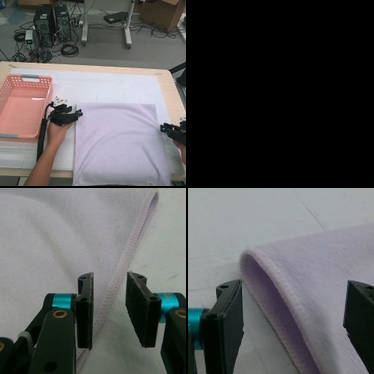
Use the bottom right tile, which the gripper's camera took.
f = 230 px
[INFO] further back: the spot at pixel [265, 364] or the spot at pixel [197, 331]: the spot at pixel [265, 364]
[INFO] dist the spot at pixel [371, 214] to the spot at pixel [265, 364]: 0.205 m
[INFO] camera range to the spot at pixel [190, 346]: 0.062 m
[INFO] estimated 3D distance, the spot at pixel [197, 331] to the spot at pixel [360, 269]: 0.135 m
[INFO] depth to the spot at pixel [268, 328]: 0.120 m
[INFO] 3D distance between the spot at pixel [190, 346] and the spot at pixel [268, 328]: 0.061 m
